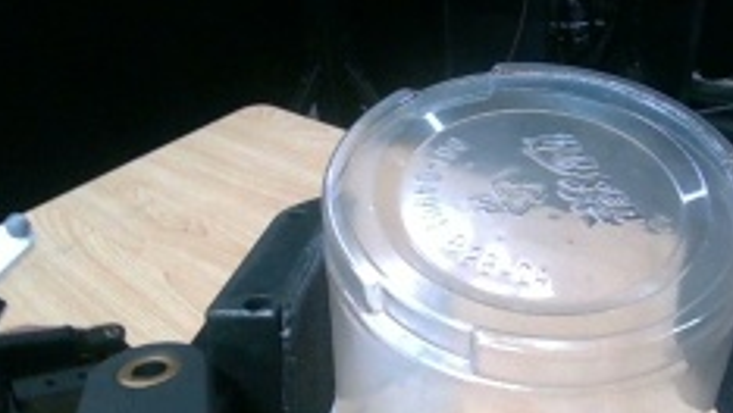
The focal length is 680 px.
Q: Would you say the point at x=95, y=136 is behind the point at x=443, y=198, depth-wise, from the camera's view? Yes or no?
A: Yes
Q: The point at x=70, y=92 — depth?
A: Approximately 1175 millimetres
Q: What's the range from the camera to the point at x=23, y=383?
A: Approximately 243 millimetres
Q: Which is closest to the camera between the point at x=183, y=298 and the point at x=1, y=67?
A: The point at x=183, y=298
